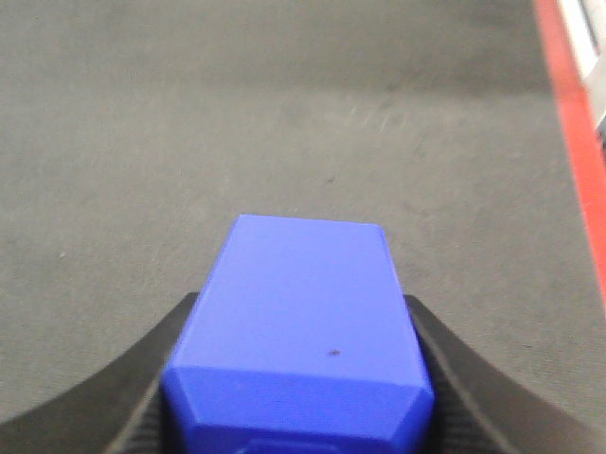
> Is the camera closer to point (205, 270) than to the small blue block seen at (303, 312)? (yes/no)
No.
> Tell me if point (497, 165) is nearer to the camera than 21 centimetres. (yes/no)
No.
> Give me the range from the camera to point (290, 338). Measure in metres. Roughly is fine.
0.09 metres.
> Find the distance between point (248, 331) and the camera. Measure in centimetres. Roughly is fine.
9 centimetres.
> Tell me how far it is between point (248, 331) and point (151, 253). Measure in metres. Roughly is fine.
0.36 metres.
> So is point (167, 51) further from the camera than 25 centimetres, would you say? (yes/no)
Yes.
